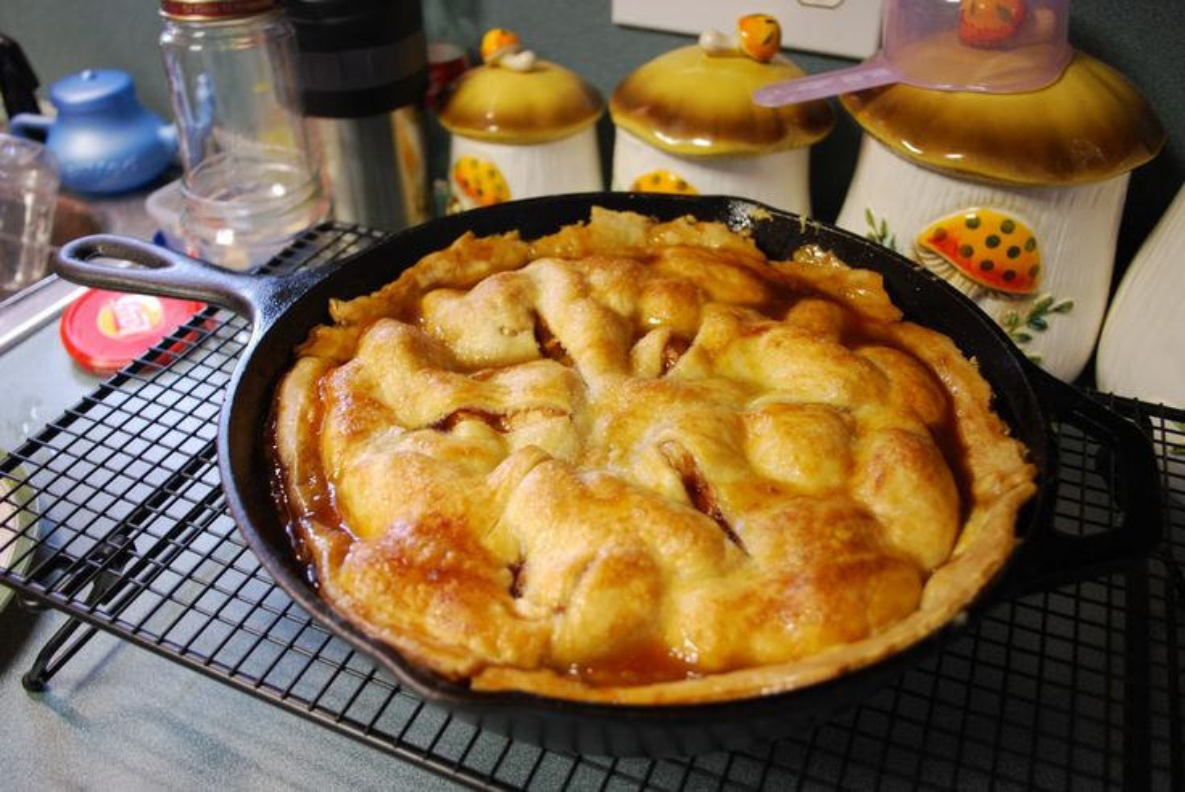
When the blue kettle at (x=102, y=134) and pixel (x=327, y=298) are compared by camera distance, the farther is the blue kettle at (x=102, y=134).
When pixel (x=68, y=221) and the ceramic canister at (x=1008, y=197) are compared by camera distance, the farther is pixel (x=68, y=221).
When the baked pie at (x=641, y=467) and the red container lid at (x=119, y=327) are compared by camera distance, the farther is the red container lid.
When pixel (x=741, y=425) and pixel (x=253, y=148) are compared by camera distance, the farther is pixel (x=253, y=148).
A straight line from the ceramic canister at (x=1008, y=197) to the red container lid at (x=119, y=327) would be 51.0 cm long.
From where the picture was taken, the mushroom-shaped canister lid at (x=1018, y=126) is about 65.0 cm away.
The mushroom-shaped canister lid at (x=1018, y=126) and the blue kettle at (x=102, y=134) sit about 65.4 cm from each other.
